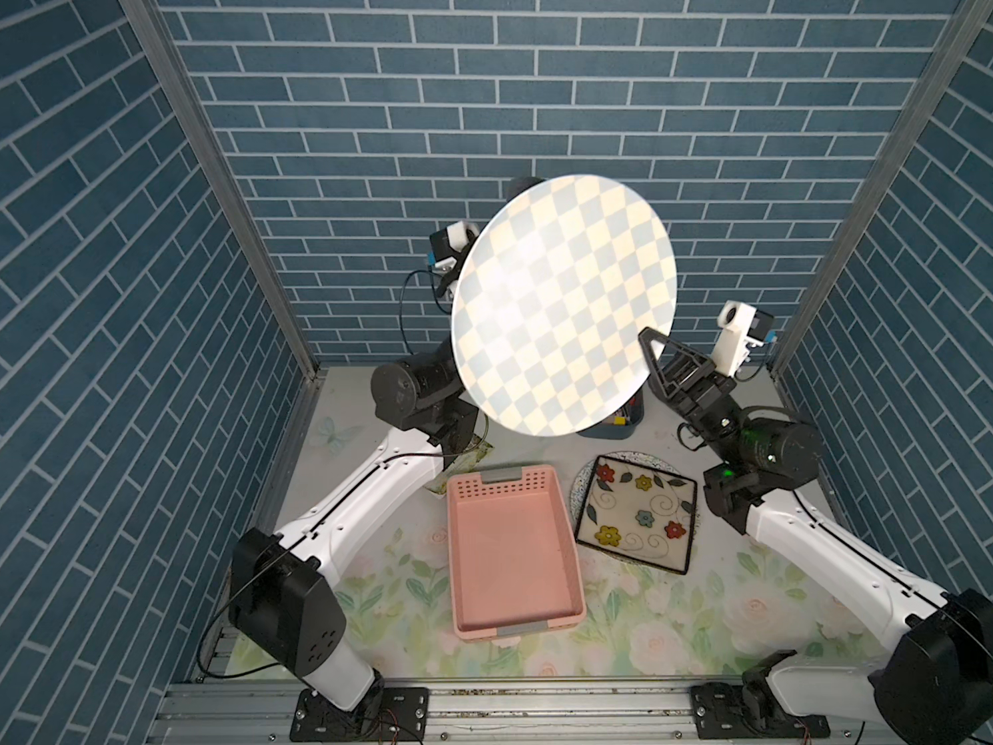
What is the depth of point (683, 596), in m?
0.872
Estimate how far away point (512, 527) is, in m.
0.958
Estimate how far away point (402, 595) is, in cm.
87.4
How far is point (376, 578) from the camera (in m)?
0.893
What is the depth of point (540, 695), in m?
0.778
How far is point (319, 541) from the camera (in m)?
0.450
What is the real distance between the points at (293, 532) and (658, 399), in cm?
40.6
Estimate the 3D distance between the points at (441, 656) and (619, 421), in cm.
58.9
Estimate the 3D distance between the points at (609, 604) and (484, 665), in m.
0.235
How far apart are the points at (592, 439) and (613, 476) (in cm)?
10.5
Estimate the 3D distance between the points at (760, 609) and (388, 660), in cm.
64.4
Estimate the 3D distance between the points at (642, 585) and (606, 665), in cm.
15.2
